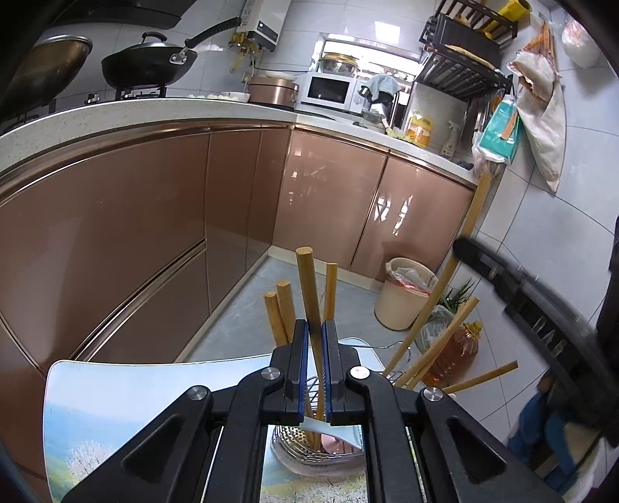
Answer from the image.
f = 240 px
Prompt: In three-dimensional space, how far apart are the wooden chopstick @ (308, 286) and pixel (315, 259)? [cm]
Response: 116.9cm

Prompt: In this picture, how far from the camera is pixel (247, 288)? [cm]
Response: 110.3cm

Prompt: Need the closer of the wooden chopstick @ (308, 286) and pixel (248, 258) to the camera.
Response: the wooden chopstick @ (308, 286)

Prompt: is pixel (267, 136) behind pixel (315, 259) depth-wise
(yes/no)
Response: no

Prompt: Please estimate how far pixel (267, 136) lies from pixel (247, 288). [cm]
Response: 68.6cm

